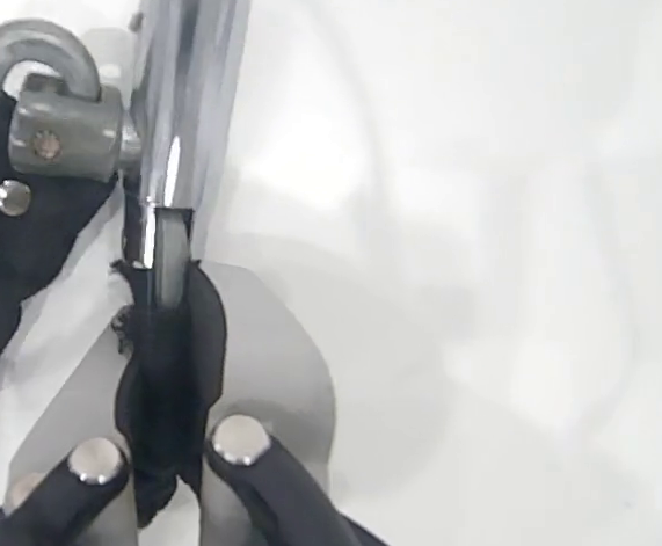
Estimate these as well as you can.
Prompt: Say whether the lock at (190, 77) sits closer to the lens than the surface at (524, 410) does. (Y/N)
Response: Y

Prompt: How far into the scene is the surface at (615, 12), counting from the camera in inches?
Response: Roughly 4.2 in from the viewpoint.

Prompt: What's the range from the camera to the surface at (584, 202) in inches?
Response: About 4.7 in.

